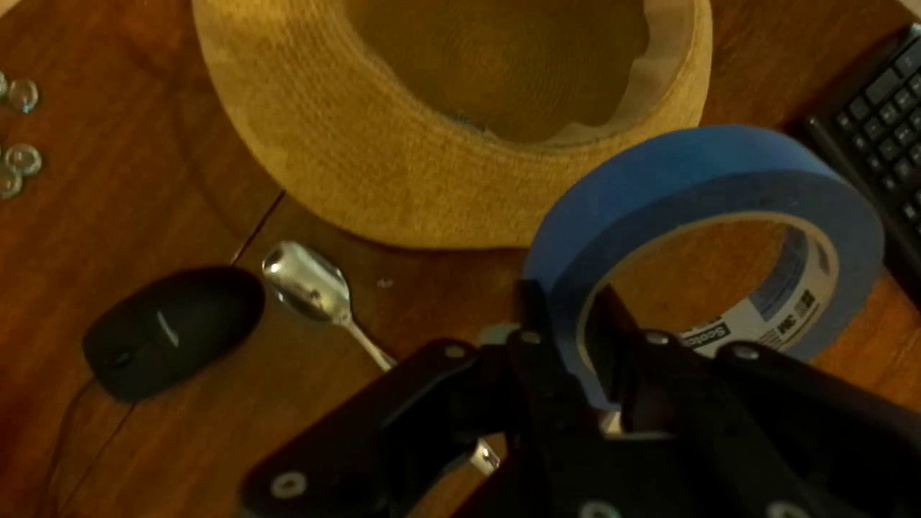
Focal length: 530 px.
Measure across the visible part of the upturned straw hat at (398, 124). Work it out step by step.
Actual size: about 25.3 cm
Opposite edges: (232, 124), (697, 124)
Apparent size = 697 - 232 = 465 px
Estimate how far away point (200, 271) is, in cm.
33.8
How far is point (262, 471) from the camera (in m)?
0.09
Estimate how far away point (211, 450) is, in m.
0.35
